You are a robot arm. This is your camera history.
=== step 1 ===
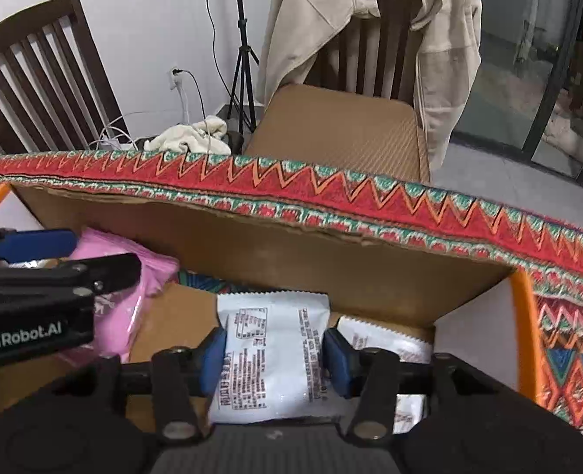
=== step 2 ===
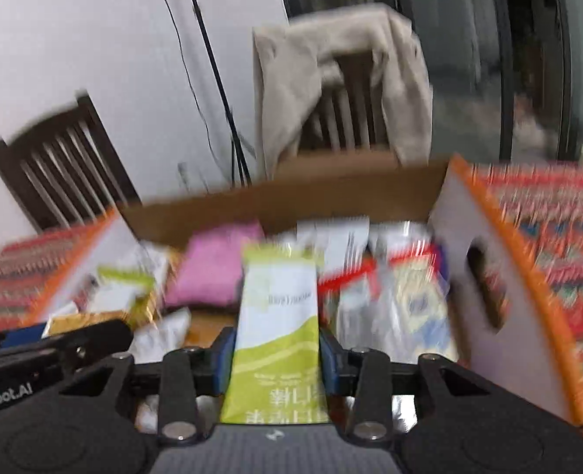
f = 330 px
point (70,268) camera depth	9 inches.
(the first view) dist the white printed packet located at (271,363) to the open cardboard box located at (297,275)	2 inches.
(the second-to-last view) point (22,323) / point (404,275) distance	6 inches.
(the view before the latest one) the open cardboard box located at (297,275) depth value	6 inches.
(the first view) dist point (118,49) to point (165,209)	39 inches.
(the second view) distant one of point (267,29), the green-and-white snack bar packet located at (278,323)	Point (267,29).
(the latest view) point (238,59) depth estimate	54 inches.
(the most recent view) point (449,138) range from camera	67 inches.
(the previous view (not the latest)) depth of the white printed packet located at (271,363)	5 inches.
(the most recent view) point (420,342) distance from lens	6 inches.
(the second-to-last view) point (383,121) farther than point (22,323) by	26 inches.
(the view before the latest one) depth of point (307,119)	28 inches.
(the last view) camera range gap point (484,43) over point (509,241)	50 inches.
